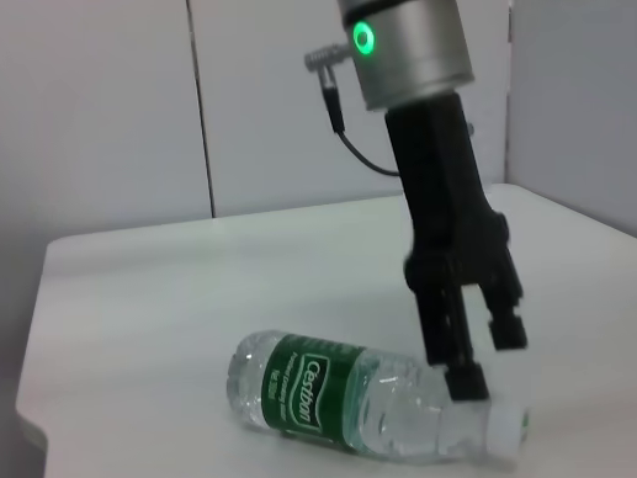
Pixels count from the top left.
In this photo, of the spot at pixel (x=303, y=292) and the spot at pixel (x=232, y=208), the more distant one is the spot at pixel (x=232, y=208).
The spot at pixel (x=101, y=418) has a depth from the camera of 50.1 cm.
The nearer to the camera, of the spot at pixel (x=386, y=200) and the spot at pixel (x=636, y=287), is the spot at pixel (x=636, y=287).
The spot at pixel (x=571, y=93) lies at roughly 85.9 cm from the camera.
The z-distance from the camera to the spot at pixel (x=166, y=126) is 89.3 cm.
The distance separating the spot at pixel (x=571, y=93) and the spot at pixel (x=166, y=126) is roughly 47.3 cm.
